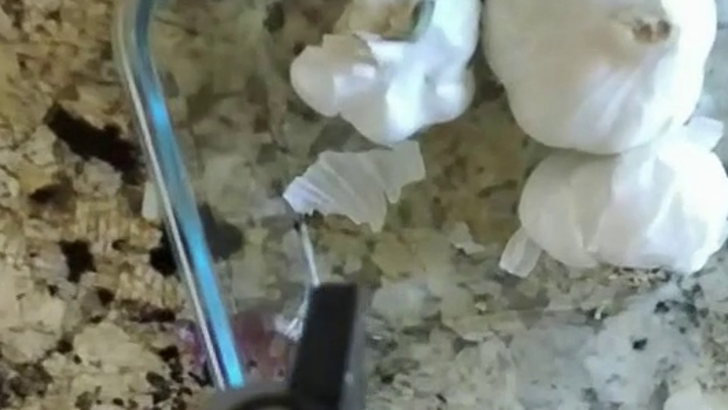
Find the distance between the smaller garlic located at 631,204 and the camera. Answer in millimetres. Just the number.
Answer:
260
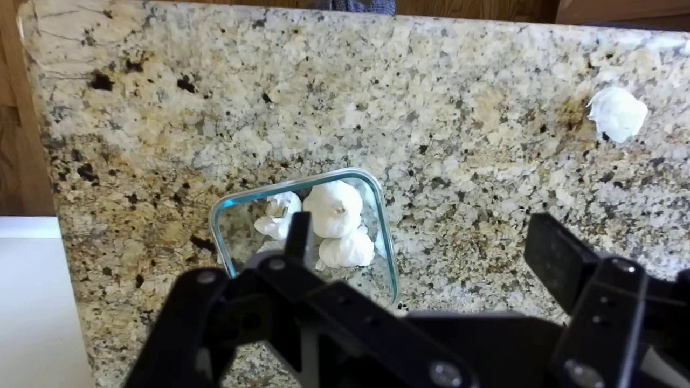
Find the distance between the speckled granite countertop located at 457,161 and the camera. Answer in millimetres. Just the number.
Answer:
424
